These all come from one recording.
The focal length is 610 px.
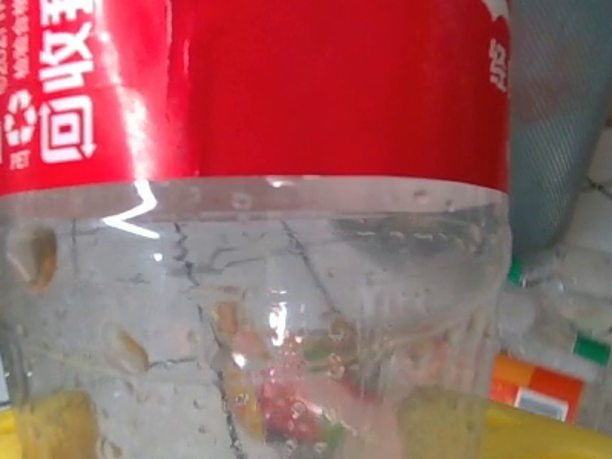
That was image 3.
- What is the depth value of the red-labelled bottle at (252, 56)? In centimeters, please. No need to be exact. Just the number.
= 5
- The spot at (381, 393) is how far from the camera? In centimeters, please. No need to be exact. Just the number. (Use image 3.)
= 6
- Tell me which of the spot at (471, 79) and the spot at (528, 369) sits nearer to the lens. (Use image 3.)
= spot at (471, 79)
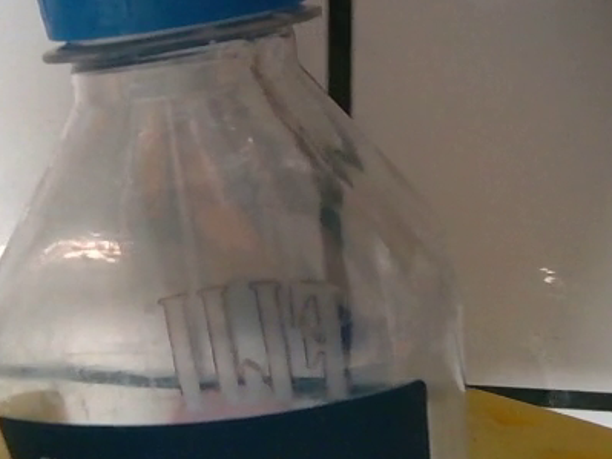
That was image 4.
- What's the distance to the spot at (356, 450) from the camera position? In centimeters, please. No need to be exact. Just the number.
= 6
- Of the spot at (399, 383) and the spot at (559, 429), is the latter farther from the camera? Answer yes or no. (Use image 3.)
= yes
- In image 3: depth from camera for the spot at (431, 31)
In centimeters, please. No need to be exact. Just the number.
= 6
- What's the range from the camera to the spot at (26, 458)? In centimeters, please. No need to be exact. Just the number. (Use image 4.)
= 6
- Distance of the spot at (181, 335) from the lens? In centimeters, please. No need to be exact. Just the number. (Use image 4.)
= 6
